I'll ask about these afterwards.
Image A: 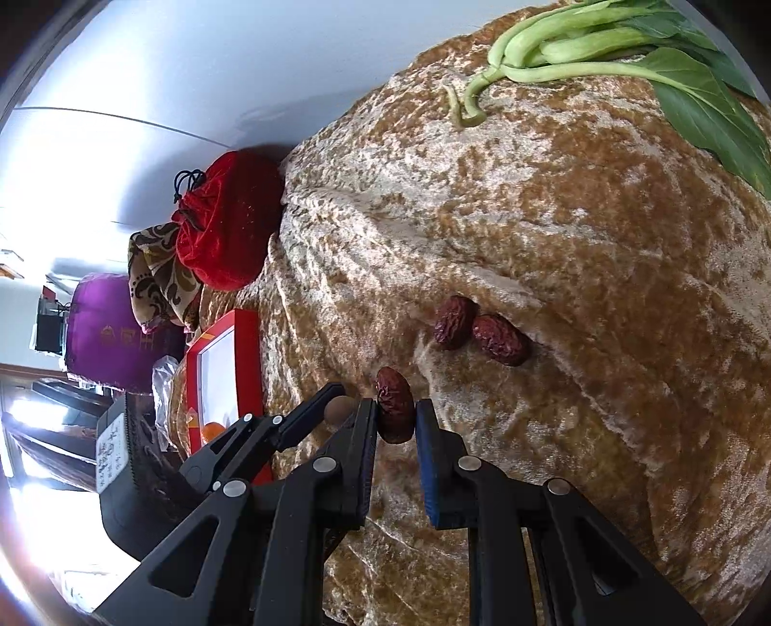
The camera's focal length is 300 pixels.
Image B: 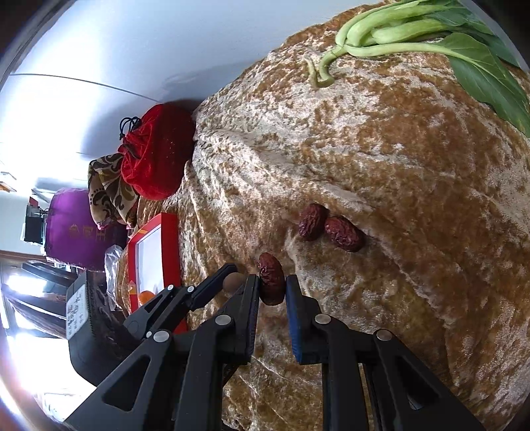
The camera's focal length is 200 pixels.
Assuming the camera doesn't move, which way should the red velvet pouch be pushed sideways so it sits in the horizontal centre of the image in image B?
right
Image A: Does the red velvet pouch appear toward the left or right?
left
